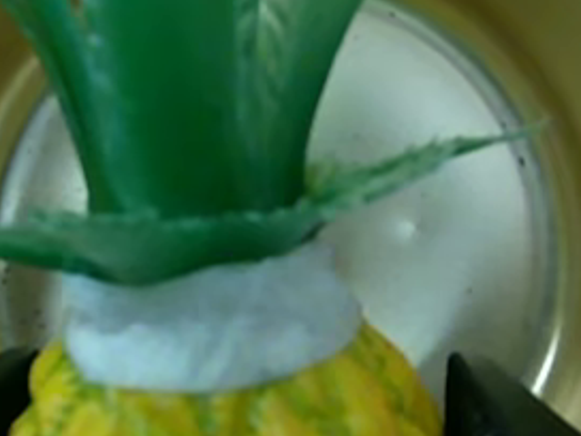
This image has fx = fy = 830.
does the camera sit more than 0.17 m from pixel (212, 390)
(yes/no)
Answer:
No
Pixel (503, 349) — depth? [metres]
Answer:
0.174 m
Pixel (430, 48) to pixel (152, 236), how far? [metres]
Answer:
0.103 m
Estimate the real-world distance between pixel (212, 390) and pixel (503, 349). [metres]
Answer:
0.102 m
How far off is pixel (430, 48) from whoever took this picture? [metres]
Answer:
0.172 m
